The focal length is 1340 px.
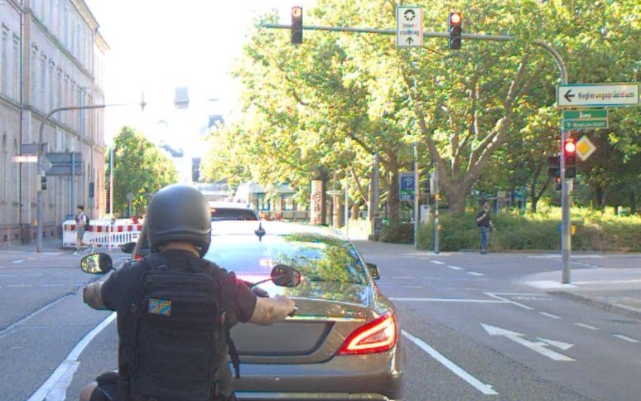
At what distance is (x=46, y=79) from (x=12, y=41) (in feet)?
30.5

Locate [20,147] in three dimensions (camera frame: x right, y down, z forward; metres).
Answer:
(-13.46, -2.25, 59.28)

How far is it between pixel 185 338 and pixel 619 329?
15.1 m

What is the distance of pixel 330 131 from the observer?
72702 millimetres

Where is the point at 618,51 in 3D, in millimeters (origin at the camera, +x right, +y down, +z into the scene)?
(11131, -5323, 50919)

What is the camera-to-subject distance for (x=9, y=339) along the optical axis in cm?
1618

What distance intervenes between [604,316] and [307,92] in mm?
51411

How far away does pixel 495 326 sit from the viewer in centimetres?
1877

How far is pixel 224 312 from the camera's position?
479cm

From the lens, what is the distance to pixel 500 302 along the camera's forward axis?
24362 mm

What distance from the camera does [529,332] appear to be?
17987 mm

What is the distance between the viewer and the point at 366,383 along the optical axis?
793 cm

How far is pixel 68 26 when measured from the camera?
2980 inches

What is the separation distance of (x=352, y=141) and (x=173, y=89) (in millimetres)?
26552

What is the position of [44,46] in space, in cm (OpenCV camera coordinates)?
(-1366, -723, 6555)

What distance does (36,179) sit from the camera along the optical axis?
206 ft
